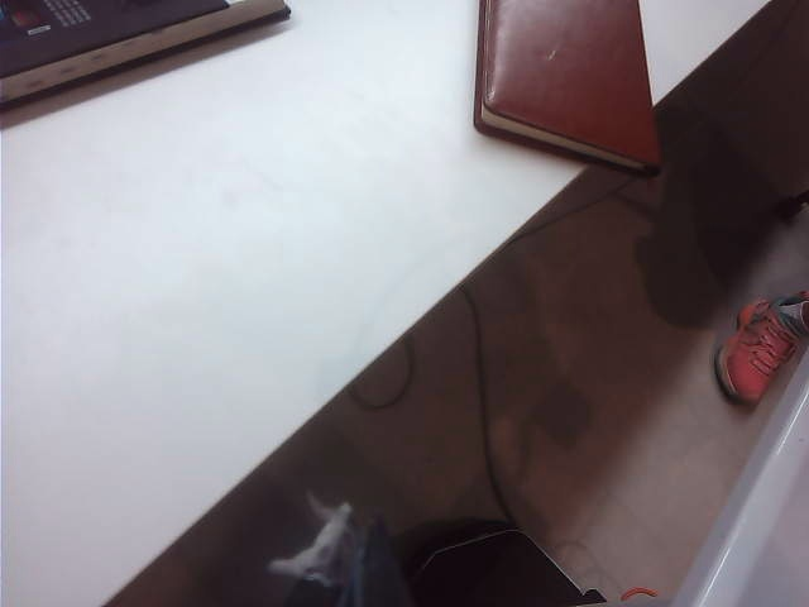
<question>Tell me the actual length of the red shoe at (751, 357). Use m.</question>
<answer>0.20 m</answer>
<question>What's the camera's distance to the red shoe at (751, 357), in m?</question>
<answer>1.29 m</answer>
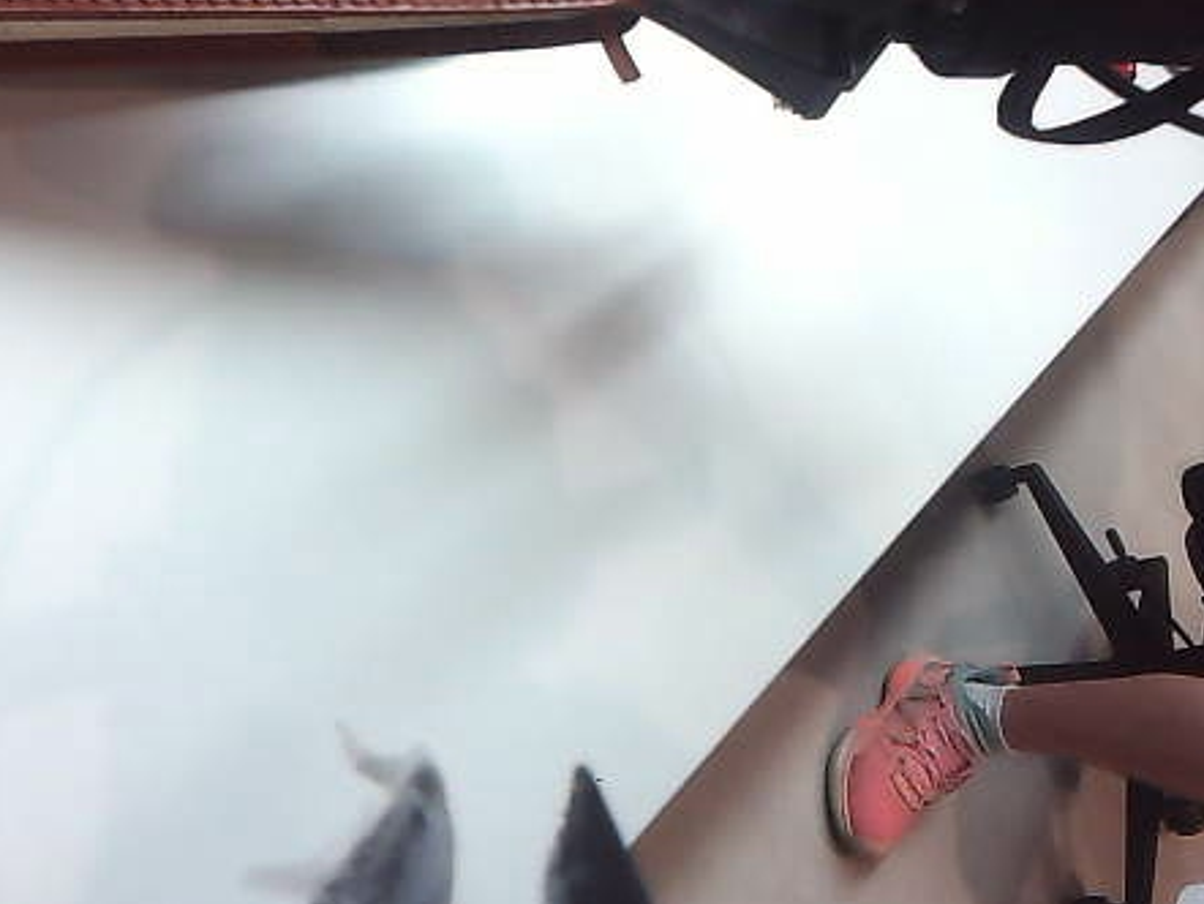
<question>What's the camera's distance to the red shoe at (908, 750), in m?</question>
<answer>1.45 m</answer>
